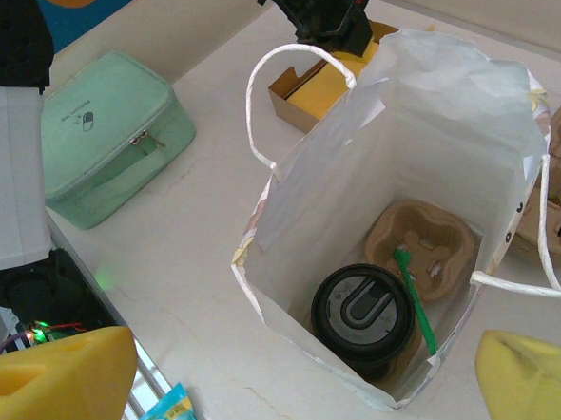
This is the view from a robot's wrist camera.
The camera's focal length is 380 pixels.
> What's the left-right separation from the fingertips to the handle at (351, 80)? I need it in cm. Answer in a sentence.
Measured left/right from the fingertips, the handle at (351, 80) sits 2.9 centimetres right.
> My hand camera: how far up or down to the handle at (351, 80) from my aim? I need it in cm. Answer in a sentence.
Viewed through the wrist-mounted camera, the handle at (351, 80) is displaced vertically from the gripper's boresight by 4.1 centimetres up.
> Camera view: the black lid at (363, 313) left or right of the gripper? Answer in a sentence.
To center on the black lid at (363, 313), the arm must translate right.
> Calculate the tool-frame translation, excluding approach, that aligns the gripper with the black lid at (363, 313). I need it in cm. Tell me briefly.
Go 4.9 centimetres right and 14.3 centimetres down.
